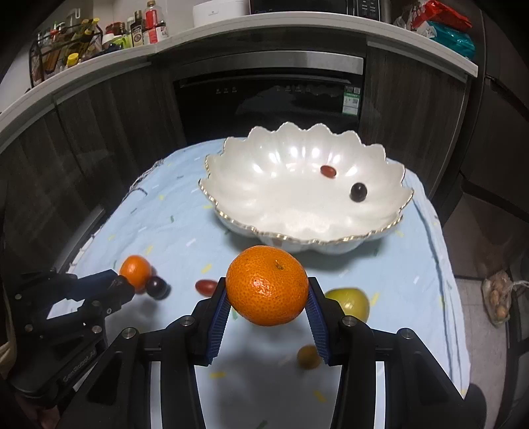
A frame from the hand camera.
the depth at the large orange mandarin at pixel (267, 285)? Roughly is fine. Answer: Maybe 9 cm.
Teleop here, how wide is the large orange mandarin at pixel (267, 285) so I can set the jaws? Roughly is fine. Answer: That'd be about 4 cm.
